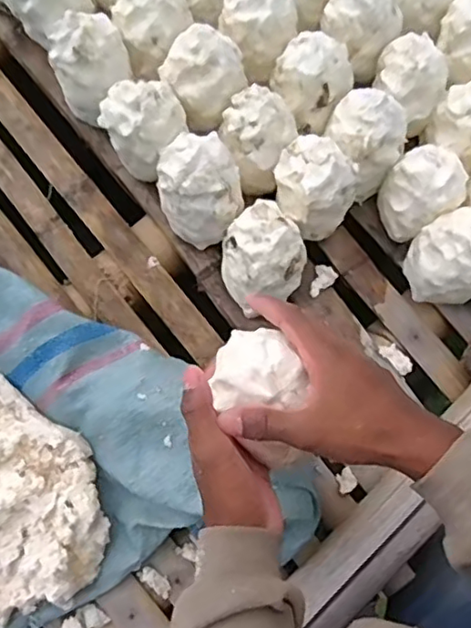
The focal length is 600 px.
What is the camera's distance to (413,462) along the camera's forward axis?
1.241ft

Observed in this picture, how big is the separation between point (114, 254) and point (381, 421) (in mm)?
403

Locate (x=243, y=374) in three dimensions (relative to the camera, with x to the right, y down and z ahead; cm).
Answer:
(0.6, 4.5, 42.7)

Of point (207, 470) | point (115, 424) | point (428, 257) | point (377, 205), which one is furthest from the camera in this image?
point (377, 205)

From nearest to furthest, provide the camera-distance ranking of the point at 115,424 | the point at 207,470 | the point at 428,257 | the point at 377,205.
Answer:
the point at 207,470
the point at 115,424
the point at 428,257
the point at 377,205

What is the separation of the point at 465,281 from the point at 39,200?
0.476m

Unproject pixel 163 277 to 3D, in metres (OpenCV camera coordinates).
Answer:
(-0.081, -0.038, 0.684)

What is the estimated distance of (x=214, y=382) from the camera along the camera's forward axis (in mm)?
441

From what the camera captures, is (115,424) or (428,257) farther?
(428,257)

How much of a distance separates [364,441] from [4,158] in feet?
1.790

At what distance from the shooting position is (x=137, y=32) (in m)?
0.673

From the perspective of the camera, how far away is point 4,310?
0.607m

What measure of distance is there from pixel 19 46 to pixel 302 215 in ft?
1.307

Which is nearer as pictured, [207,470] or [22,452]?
[207,470]

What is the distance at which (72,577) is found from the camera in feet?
1.880

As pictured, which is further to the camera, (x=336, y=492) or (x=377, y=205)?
(x=377, y=205)

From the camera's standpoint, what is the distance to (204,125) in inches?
26.59

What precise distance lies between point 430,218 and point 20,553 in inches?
21.36

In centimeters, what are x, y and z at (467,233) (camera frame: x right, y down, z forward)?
(23.0, -7.6, 60.4)

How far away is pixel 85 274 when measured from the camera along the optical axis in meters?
0.687

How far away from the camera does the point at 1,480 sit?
59.4 cm

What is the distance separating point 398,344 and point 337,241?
138 millimetres

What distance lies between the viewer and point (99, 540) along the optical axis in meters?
0.586
